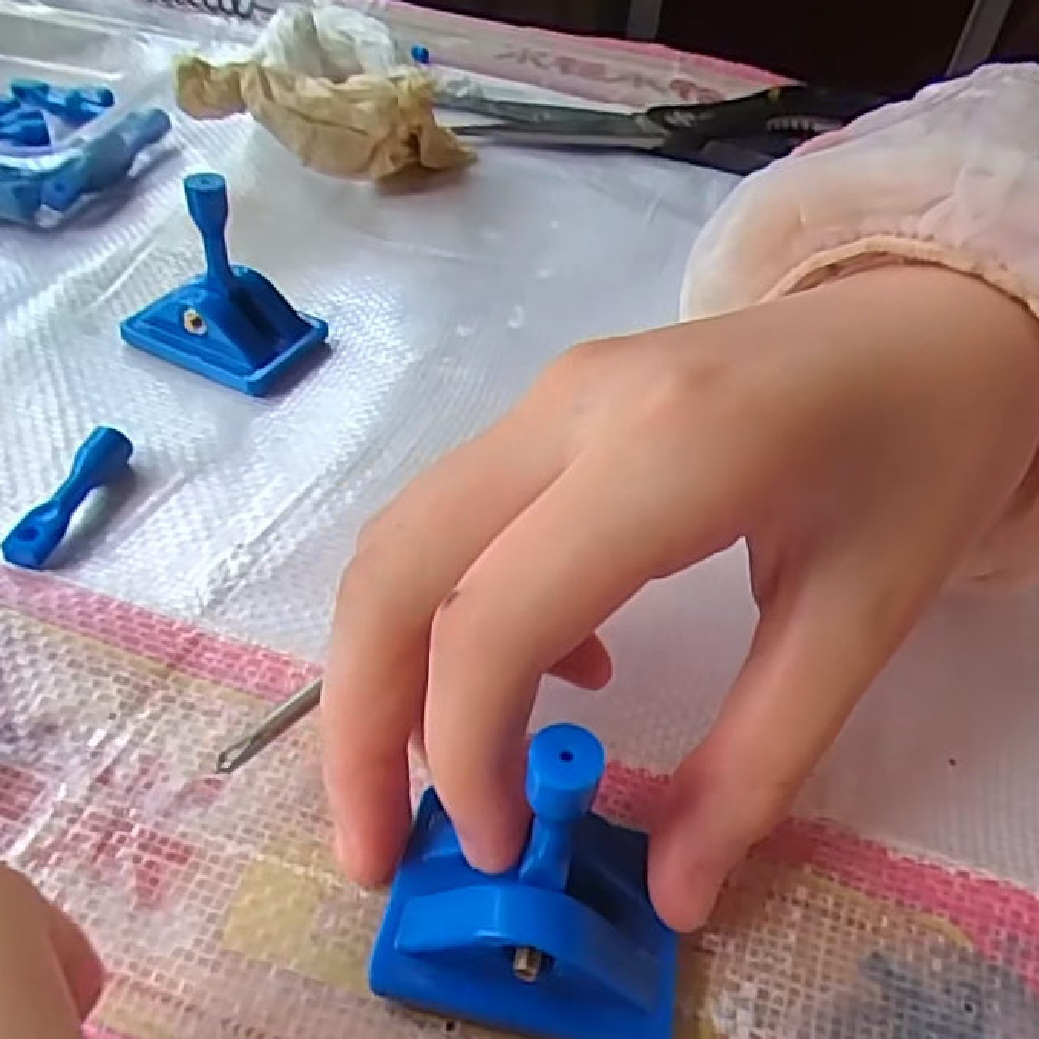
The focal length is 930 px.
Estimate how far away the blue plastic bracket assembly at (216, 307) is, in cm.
23.6
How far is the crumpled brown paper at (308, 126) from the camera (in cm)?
31.6
